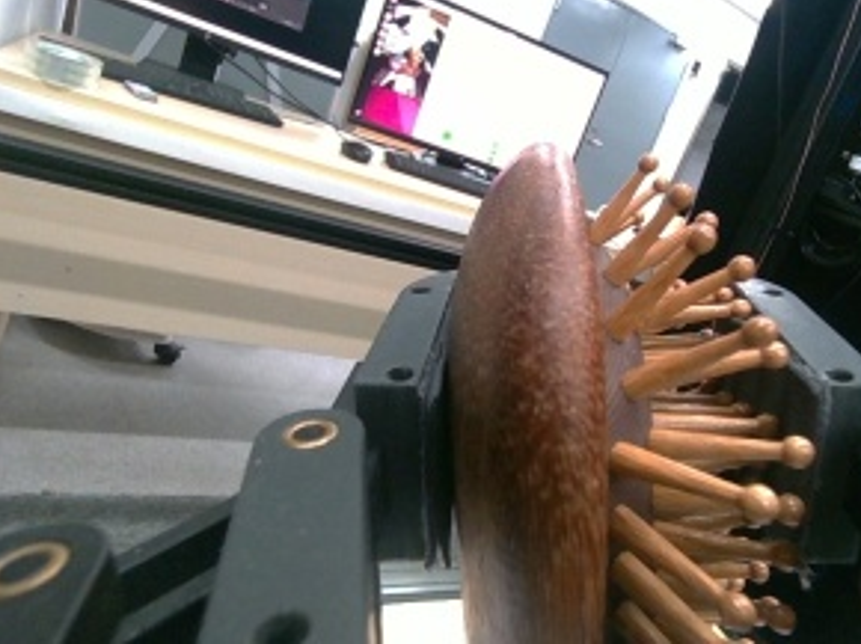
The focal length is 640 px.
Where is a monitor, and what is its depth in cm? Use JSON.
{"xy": [476, 93], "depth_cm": 163.6}
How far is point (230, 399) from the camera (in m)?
1.66
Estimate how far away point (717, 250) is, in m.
1.40
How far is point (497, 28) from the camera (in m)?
1.60
